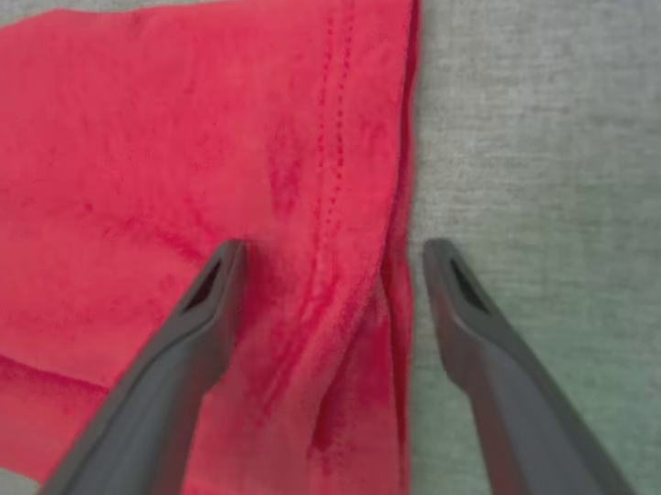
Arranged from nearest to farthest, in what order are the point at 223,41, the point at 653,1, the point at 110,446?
the point at 110,446 → the point at 653,1 → the point at 223,41

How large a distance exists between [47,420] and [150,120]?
0.100 metres

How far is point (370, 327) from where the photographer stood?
104 mm

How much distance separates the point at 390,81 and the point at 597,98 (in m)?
0.044

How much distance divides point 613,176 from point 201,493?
5.12 inches

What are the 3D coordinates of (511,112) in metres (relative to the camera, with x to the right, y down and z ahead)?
(0.040, -0.030, 0.097)

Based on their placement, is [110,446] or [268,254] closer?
[110,446]

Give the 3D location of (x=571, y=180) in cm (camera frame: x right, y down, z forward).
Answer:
(5.1, -1.4, 9.4)

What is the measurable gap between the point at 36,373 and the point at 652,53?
194 millimetres

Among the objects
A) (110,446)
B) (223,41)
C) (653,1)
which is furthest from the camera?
(223,41)

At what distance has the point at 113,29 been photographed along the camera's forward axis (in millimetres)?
120

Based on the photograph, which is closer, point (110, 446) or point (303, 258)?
point (110, 446)

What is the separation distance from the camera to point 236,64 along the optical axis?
109 millimetres

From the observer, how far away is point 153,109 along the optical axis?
0.390 ft

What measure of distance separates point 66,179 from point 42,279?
3.2 cm

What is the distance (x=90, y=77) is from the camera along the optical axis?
4.84 inches

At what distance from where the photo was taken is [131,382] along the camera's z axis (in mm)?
71

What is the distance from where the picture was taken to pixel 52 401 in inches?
5.62

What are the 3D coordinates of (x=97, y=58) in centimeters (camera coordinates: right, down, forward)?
(-6.5, -5.3, 12.1)

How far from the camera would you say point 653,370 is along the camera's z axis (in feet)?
0.300

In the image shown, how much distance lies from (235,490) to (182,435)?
0.059 meters

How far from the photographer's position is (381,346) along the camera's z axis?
0.104m

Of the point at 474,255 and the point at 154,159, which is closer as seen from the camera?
the point at 474,255
